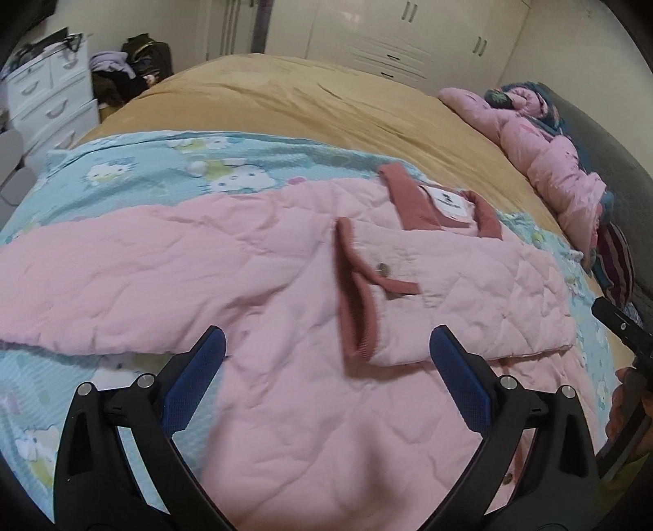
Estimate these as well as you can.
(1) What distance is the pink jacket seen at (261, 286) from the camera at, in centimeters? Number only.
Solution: 20.0
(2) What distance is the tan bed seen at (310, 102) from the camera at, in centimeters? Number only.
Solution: 59.1
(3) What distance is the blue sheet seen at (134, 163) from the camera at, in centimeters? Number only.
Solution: 29.9
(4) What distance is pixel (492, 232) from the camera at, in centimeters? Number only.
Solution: 34.3
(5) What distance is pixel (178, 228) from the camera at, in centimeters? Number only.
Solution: 21.8
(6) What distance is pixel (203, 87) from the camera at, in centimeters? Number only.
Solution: 55.7
